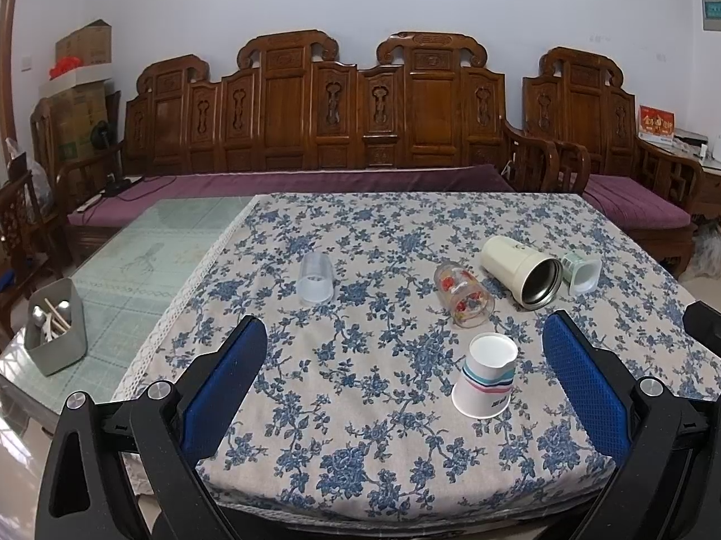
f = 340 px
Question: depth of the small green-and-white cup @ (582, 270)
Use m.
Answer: 0.539

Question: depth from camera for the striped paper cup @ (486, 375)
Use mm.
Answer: 317

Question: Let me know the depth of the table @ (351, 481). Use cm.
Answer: 26.5

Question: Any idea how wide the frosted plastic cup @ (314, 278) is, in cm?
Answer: 5.6

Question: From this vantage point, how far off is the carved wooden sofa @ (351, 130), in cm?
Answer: 155.7

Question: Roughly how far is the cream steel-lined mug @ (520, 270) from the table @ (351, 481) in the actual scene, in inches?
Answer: 14.7

